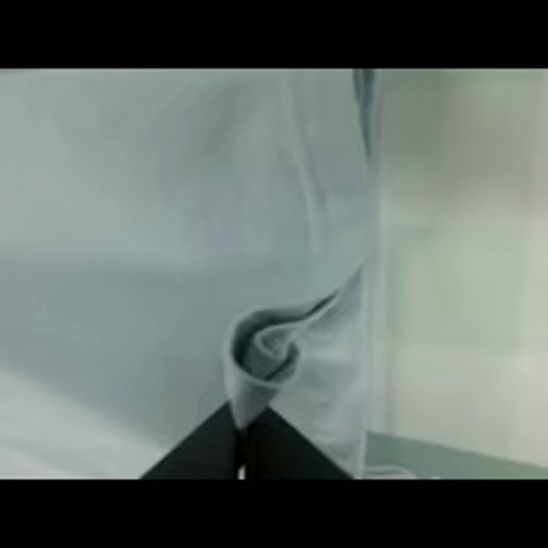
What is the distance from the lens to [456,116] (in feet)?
0.525

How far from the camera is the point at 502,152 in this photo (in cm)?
15.8

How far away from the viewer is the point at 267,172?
7.88 inches

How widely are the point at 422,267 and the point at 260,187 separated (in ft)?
0.210

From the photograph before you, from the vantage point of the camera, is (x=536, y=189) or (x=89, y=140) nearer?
(x=536, y=189)

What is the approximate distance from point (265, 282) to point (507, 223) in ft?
0.292

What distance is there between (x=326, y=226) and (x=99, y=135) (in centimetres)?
9.9

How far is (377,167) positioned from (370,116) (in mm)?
16

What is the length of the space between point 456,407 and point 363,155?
94 mm

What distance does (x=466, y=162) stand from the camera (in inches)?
6.46

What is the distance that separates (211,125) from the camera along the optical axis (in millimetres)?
201

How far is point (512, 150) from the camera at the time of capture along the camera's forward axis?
157 mm

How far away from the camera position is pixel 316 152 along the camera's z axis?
187 mm

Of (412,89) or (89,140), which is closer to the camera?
(412,89)

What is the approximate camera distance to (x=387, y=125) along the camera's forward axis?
0.170 meters

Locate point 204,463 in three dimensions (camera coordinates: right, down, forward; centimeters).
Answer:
(-0.8, 3.9, 13.8)

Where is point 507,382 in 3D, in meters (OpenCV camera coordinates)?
(0.089, 0.026, 0.186)

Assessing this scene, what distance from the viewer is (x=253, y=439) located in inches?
6.65

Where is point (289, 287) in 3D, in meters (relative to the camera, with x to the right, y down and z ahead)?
(0.020, -0.007, 0.215)

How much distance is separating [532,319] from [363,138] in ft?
0.251
